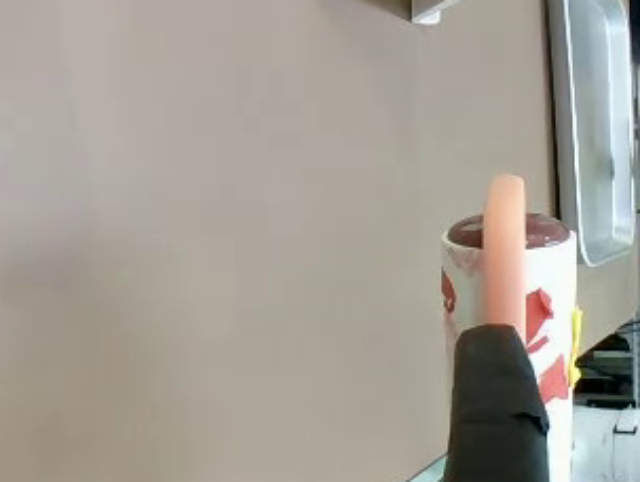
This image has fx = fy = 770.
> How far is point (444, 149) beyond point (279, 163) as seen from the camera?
16.3 centimetres
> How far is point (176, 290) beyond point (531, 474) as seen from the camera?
23.1 centimetres
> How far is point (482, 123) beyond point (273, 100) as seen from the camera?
22.8 centimetres
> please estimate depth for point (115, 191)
32.9 centimetres
